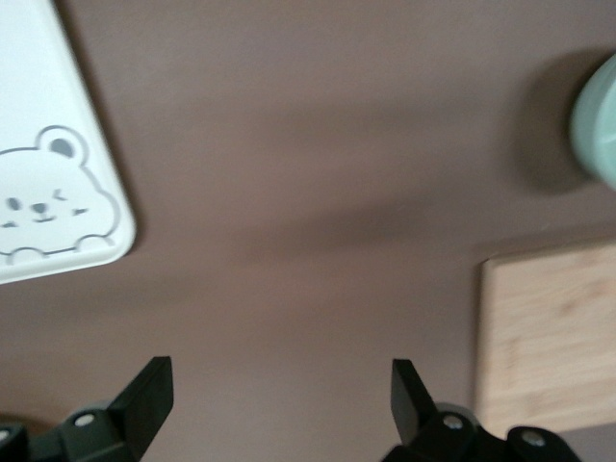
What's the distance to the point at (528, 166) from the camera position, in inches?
Approximately 12.9 in.
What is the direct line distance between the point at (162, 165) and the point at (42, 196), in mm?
Around 97 mm, point to point.
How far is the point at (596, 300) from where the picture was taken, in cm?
It's 37.0 cm away.
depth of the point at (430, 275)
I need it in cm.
The camera is 35.9 cm from the point at (430, 275).
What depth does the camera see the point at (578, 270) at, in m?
Estimated at 0.356 m.
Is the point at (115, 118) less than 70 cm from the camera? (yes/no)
yes
